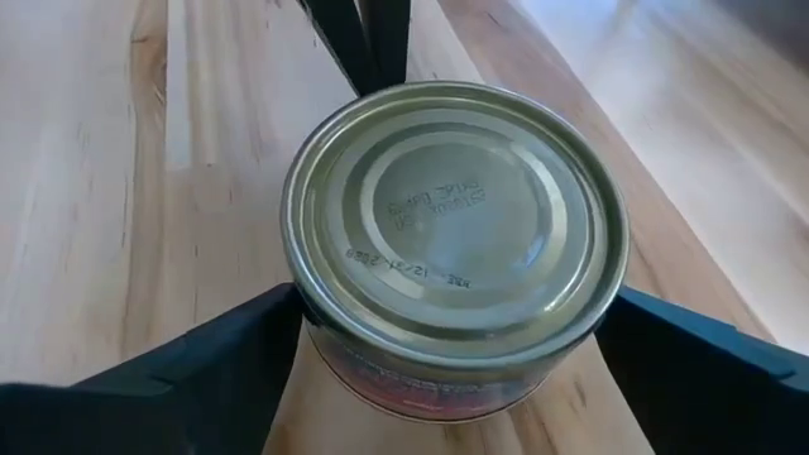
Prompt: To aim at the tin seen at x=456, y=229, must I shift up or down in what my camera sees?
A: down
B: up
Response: B: up

